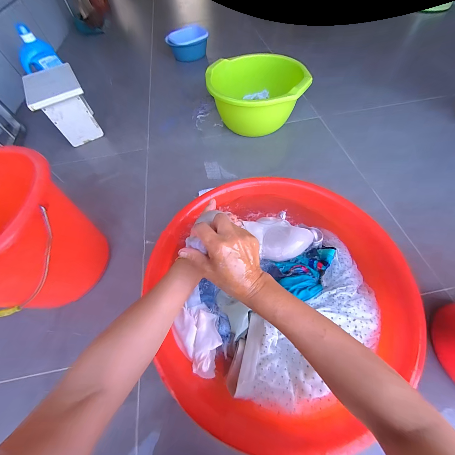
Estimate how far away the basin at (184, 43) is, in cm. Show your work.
Endpoints: (164, 39), (207, 39)
Real size ≈ 28.5 cm
Apparent size = 207 - 164 = 43 px
Focal length ≈ 200 px
Depth = focal length · real size / apparent size = 200 · 28.5 / 43 = 132.6 cm
